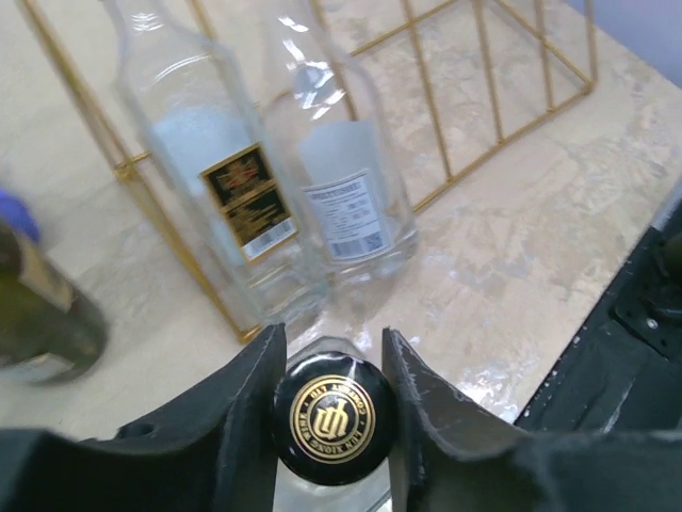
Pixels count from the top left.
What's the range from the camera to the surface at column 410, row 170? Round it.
18 in.
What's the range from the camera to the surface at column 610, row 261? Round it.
18 in.
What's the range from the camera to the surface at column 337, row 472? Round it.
4 in.
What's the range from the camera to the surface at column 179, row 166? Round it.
11 in.
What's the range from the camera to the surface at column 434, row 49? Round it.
21 in.
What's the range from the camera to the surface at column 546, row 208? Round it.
19 in.
